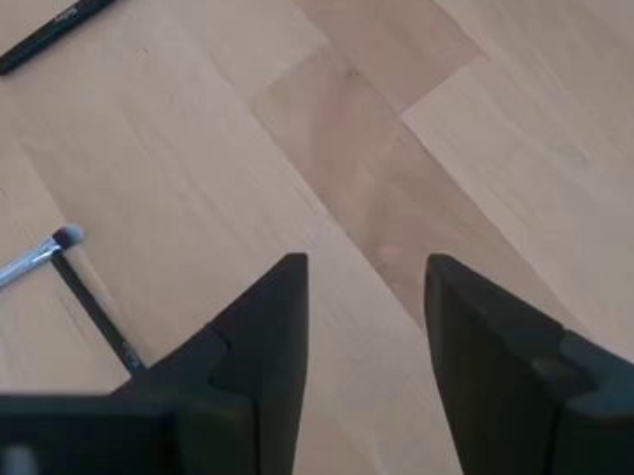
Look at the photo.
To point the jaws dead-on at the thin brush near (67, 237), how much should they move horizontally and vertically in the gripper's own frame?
In the tool frame, pointing the fingers straight at the thin brush near (67, 237) calls for a shift of 11.6 cm left and 4.5 cm down.
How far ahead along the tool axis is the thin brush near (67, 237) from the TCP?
Ignoring sideways offset, the thin brush near (67, 237) is ahead of the fingertips along the gripper's axis by 12.5 cm.
